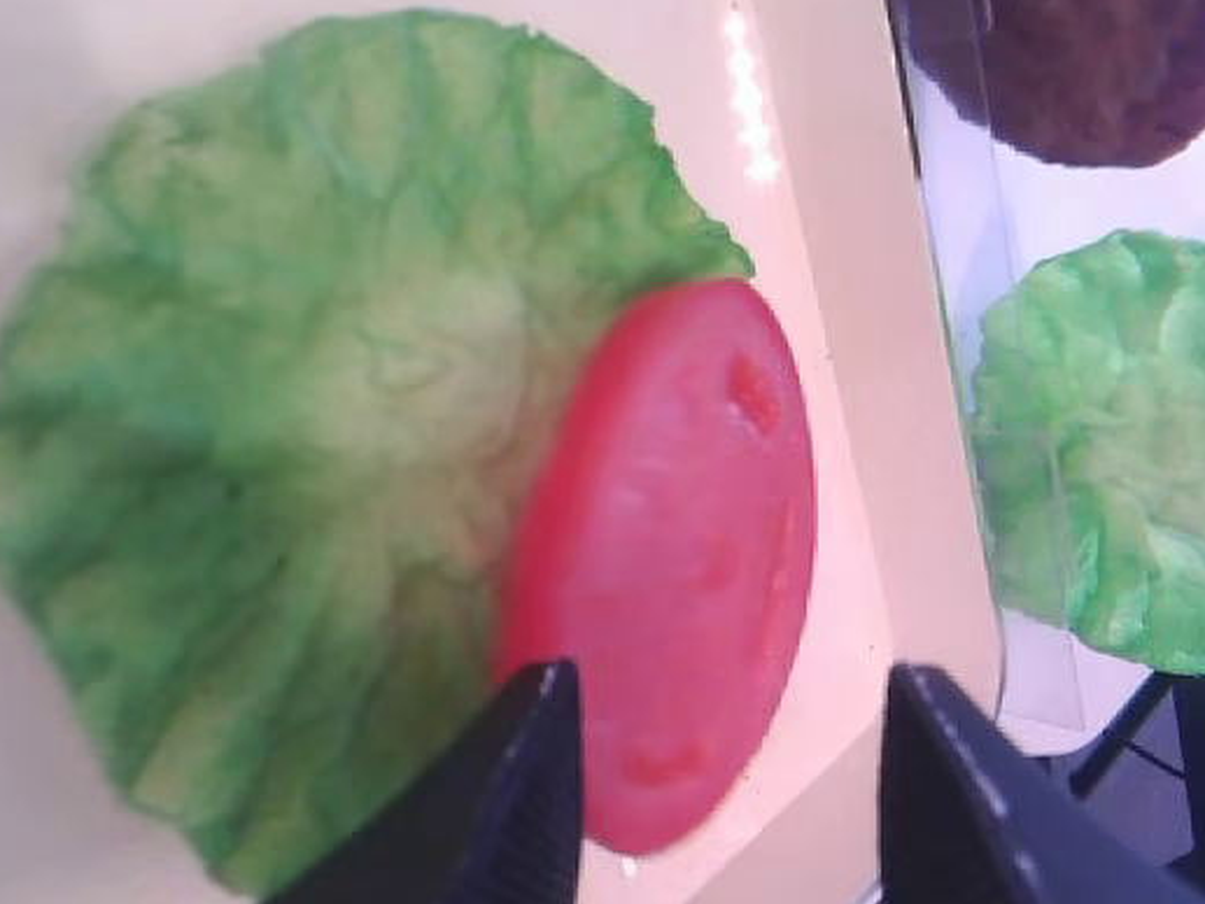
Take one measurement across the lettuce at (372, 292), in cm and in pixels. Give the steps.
Real span ≈ 10.3 cm
Edge pixels: (91, 738), (537, 33)
Apparent span = sqrt((537 - 91)^2 + (738 - 33)^2) = 834 px
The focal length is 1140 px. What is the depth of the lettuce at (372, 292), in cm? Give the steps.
Distance = focal length * real span / apparent span = 1140 * 10.3 / 834 = 14.1 cm
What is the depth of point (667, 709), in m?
0.158
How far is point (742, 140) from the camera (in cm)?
21.7
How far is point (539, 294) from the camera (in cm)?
16.3
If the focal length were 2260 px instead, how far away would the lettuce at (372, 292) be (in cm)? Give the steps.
Distance = focal length * real span / apparent span = 2260 * 10.3 / 834 = 27.9 cm
